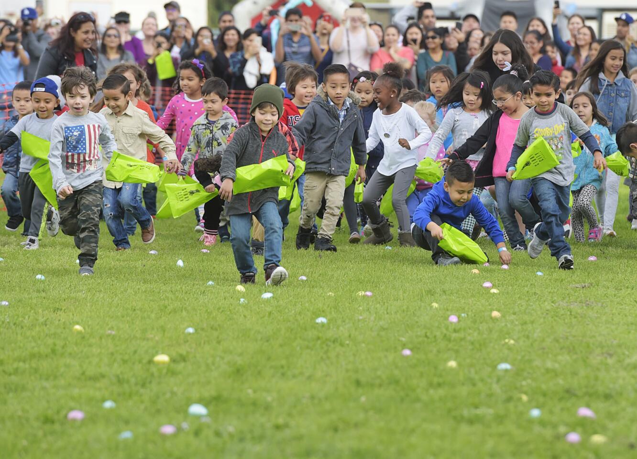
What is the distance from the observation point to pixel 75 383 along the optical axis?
30.6 ft

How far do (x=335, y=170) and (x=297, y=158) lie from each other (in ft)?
3.72

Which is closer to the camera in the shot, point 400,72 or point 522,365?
point 522,365

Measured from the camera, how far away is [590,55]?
28.0 meters

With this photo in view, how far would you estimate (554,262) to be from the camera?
17.1 meters

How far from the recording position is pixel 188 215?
26.1m

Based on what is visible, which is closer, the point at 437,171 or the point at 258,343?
the point at 258,343

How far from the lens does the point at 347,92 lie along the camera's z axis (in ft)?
60.9

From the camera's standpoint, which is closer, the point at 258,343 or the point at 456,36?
the point at 258,343

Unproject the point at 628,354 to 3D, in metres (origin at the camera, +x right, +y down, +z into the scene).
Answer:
(1.79, 0.72, 10.21)

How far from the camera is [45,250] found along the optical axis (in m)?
18.5

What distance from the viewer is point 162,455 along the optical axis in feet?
24.4

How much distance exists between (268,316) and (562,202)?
16.0ft

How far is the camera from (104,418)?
327 inches

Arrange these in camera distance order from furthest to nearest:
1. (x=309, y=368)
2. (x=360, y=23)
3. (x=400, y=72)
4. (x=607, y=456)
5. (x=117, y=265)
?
1. (x=360, y=23)
2. (x=400, y=72)
3. (x=117, y=265)
4. (x=309, y=368)
5. (x=607, y=456)

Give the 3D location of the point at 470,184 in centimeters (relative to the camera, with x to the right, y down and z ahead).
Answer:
(141, -42, 1644)

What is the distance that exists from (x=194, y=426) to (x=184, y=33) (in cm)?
2372

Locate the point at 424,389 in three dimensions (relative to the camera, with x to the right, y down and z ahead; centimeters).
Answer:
(54, 81, 897)

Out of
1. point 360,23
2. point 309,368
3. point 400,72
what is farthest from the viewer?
point 360,23

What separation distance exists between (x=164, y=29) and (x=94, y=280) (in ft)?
63.7

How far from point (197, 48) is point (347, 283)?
15.3m

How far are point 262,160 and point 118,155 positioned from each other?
120 inches

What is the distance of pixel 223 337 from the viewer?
11.0 meters
